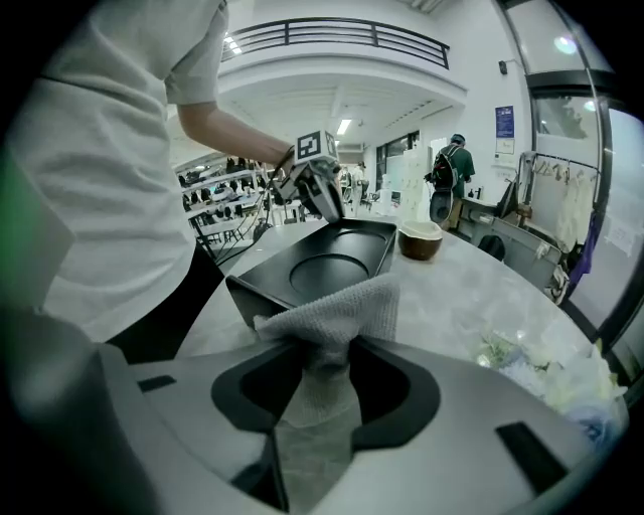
the cloth @ [336, 313] depth value = 8.6cm
the spot at pixel [386, 241] depth value = 21.0cm
the spot at pixel [320, 307] depth value = 8.7cm
